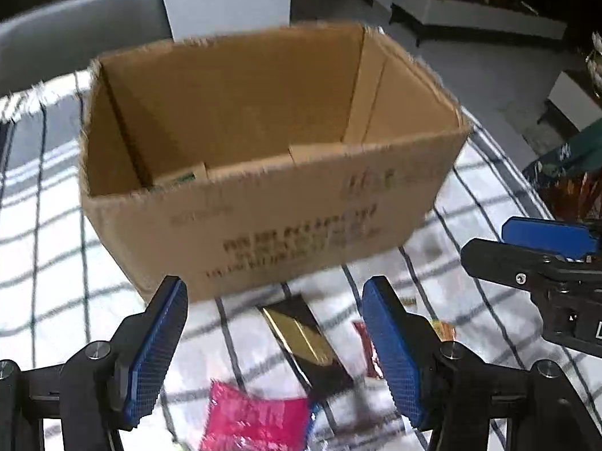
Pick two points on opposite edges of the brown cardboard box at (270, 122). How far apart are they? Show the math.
Real size ~ 20.0 cm
Opposite edges: (260, 32), (289, 278)
Size in pixels = sqrt((289 - 260)**2 + (278 - 32)**2) = 248 px
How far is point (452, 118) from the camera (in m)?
0.212
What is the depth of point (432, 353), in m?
0.077
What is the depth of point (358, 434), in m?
0.201
